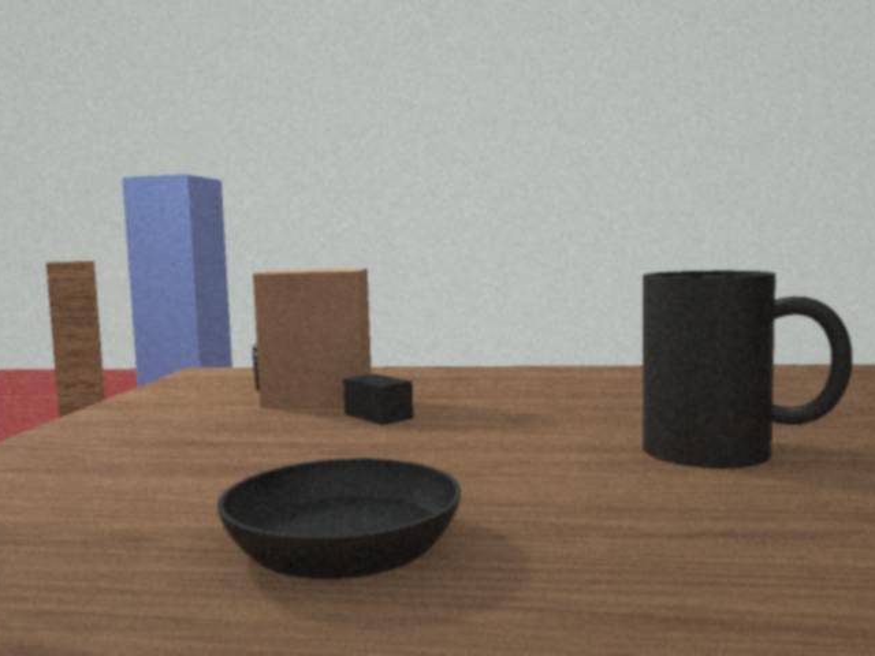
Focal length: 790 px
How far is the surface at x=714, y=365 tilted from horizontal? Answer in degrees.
90
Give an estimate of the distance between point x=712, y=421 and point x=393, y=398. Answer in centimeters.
20.7
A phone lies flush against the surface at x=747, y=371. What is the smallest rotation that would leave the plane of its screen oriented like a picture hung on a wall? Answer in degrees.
0
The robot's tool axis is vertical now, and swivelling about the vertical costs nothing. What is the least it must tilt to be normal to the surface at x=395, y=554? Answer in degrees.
57
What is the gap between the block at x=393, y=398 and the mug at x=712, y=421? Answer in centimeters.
15.7
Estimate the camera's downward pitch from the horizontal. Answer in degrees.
7
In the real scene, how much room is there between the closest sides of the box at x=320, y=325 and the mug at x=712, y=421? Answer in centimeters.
20.9
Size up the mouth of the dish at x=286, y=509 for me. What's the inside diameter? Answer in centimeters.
9.5
